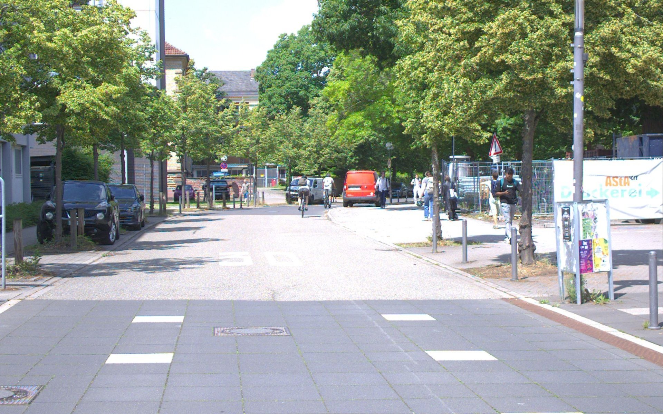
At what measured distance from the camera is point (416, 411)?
816 cm

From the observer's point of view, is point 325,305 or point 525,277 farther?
point 525,277

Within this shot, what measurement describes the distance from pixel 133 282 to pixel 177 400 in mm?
9570

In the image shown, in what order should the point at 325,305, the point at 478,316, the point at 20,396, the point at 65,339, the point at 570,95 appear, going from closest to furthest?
1. the point at 20,396
2. the point at 65,339
3. the point at 478,316
4. the point at 325,305
5. the point at 570,95

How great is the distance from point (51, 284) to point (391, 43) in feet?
106

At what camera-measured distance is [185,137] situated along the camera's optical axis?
5117 centimetres

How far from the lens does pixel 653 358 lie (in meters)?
10.6

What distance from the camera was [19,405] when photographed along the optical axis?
26.7 ft

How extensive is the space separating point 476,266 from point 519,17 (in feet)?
17.8

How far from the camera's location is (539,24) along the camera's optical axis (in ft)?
57.9

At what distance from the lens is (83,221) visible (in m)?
28.0

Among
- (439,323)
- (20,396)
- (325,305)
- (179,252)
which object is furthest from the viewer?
(179,252)

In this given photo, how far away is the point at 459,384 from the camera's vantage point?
9184 millimetres

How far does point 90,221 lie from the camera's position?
28.0 m

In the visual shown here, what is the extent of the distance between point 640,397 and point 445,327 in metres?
4.17

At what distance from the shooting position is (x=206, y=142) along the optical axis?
5903 cm

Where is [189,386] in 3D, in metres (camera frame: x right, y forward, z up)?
(-1.06, 9.02, -1.39)

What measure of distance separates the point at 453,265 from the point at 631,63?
5.42m

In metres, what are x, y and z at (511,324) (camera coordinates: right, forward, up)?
(2.03, 13.15, -1.34)

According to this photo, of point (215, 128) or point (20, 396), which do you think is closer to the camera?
point (20, 396)

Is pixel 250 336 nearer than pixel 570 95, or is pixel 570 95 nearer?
pixel 250 336

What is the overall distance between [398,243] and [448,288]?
37.8ft

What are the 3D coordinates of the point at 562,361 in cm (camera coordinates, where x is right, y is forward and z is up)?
(206, 1046, -140)
